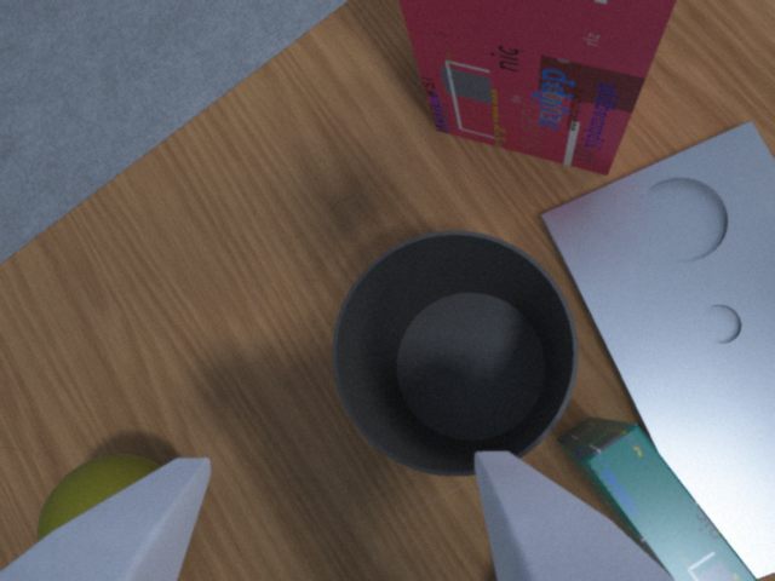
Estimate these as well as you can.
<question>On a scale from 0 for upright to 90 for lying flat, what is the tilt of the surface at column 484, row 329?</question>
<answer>90 deg</answer>
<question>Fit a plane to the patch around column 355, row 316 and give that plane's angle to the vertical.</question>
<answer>2 deg</answer>
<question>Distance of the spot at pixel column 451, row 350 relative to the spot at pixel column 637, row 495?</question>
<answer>136 mm</answer>
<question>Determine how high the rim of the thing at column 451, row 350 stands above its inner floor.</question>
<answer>84 mm</answer>
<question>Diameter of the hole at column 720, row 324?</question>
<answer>16 mm</answer>
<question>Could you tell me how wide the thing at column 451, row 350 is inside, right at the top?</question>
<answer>76 mm</answer>
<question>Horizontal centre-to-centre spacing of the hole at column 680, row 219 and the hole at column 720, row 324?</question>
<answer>46 mm</answer>
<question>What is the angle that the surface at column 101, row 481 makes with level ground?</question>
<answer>48 deg</answer>
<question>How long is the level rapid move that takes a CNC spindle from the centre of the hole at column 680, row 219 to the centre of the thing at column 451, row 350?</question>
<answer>108 mm</answer>
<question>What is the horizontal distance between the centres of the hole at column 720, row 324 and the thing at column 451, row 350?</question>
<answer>103 mm</answer>
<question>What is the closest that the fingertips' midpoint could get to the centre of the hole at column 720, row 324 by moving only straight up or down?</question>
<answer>134 mm</answer>
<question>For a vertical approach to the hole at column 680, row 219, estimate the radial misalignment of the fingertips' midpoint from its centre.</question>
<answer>146 mm</answer>
